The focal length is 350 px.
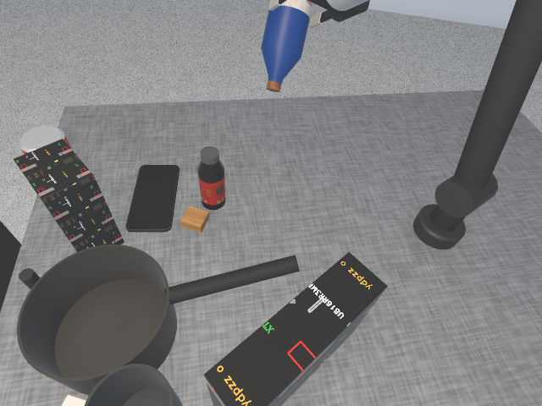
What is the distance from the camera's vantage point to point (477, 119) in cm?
47.8

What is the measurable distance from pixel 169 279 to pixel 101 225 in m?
0.132

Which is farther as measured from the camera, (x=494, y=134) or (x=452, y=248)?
(x=452, y=248)

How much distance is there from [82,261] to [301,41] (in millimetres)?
574

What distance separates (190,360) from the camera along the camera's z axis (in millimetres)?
478

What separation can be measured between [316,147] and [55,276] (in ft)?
1.783

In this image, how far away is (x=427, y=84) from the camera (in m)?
2.146

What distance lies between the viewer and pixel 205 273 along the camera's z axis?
56.2 cm

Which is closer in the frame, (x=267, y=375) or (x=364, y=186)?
(x=267, y=375)

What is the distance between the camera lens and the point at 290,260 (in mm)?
446

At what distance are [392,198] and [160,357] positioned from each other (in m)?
0.501

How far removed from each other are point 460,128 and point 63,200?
860 millimetres

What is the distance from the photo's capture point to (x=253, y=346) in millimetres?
343

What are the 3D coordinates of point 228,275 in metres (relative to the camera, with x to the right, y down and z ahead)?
(-0.054, 0.092, 0.444)

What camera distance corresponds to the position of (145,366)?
1.220 ft

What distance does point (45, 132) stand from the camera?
565 millimetres

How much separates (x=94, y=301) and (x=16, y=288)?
122mm

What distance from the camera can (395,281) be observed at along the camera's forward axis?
0.579 m

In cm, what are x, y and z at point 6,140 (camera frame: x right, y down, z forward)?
(-119.0, -28.0, 157.0)

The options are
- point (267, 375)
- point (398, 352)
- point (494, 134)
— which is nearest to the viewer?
point (267, 375)

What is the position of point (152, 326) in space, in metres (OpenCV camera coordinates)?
(-0.169, 0.176, 0.499)

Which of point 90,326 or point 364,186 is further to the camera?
point 364,186

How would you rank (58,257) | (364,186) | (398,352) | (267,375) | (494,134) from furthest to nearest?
(364,186) > (58,257) > (398,352) > (494,134) > (267,375)
